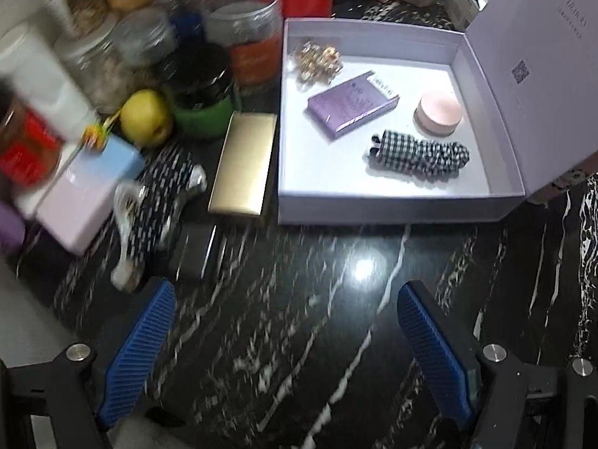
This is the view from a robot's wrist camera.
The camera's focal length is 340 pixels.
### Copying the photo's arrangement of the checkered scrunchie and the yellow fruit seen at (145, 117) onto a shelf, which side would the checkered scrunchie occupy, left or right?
right

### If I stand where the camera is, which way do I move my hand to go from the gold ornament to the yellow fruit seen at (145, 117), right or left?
left

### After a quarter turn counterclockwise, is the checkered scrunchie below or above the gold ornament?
above

